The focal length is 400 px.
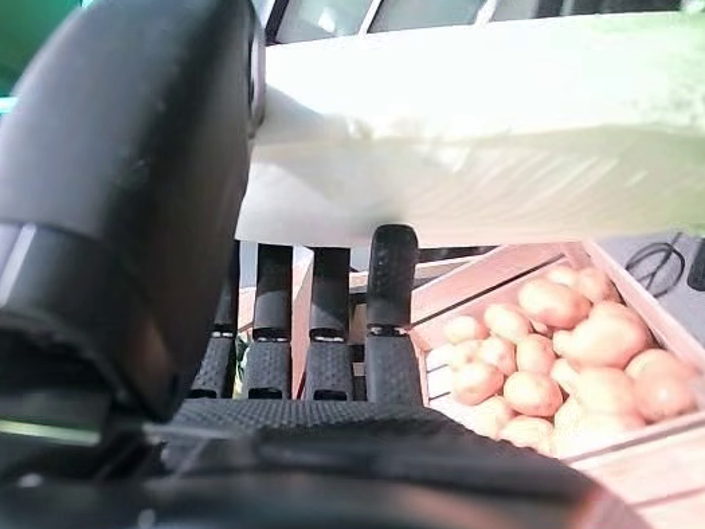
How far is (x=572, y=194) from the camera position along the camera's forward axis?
14.2cm

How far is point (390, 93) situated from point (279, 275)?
0.072m

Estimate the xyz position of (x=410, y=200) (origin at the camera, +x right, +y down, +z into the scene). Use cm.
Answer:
(1.8, -2.0, 13.7)

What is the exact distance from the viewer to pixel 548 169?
0.443 ft

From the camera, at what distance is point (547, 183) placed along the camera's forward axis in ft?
0.454

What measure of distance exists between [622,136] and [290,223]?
99 millimetres

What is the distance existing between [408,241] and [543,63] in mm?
63

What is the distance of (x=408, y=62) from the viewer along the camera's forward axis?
0.131 metres

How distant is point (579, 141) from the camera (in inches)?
5.10

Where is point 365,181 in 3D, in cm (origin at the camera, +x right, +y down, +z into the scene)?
(0.4, -2.5, 12.9)

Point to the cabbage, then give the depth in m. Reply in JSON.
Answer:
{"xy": [498, 124], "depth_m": 0.125}

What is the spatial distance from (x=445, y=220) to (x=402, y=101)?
4.3 cm

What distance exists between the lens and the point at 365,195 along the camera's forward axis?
0.436ft

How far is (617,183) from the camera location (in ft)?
0.466

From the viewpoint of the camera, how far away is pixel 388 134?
120 mm
